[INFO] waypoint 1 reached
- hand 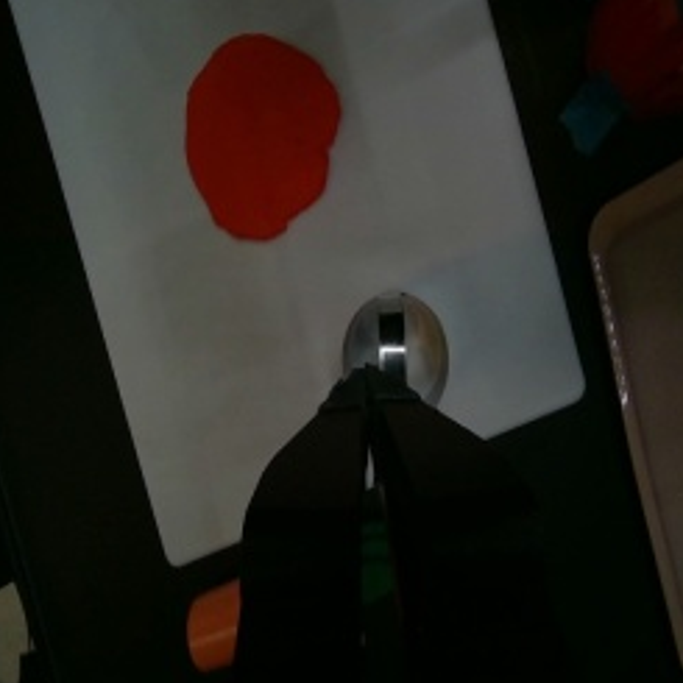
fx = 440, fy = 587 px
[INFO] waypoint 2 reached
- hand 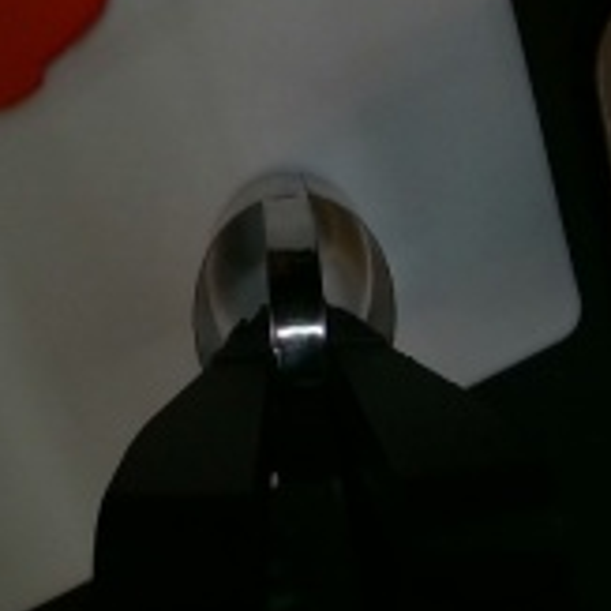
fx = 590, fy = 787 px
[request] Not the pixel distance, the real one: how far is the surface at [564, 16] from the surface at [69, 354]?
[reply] ~17.7 centimeters
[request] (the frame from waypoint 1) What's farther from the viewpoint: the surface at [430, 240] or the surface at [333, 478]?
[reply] the surface at [430, 240]
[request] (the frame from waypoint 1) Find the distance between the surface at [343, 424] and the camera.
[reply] ~10.3 centimeters
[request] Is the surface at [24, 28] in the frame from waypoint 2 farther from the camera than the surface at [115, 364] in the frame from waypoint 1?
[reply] no
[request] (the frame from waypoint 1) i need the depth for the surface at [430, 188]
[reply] ~24.8 centimeters
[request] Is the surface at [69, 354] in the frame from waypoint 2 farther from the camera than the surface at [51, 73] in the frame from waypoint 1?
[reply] no
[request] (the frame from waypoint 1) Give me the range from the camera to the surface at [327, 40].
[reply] ~25.3 centimeters
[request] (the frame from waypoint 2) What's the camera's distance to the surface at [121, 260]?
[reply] ~18.6 centimeters
